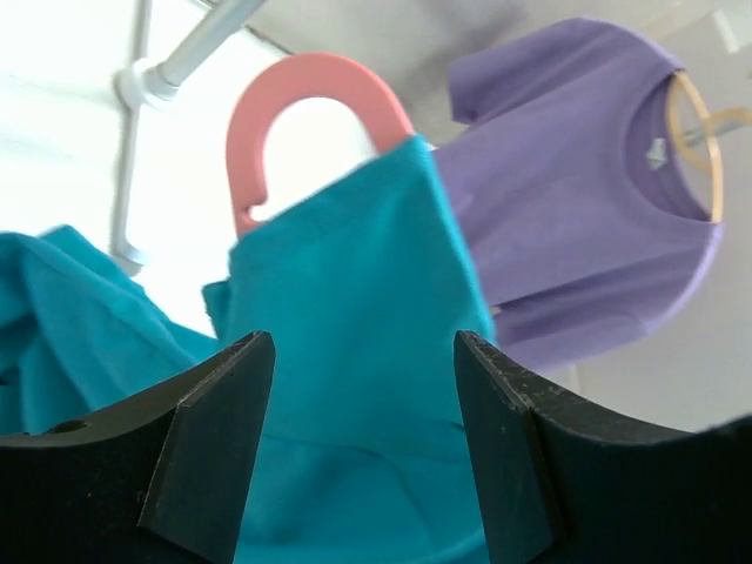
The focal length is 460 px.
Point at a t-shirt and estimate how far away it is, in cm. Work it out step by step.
Location: (591, 240)
Edge pixels: (531, 34), (635, 338)
Apparent size = √((635 − 531)² + (338 − 34)²) = 321 px
Physical size ≈ 44.2 cm
Depth = focal length × physical size ÷ apparent size = 460 × 44.2 ÷ 321 = 63.3 cm
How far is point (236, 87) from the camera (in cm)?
56.0
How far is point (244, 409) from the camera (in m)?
0.120
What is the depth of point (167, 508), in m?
0.077
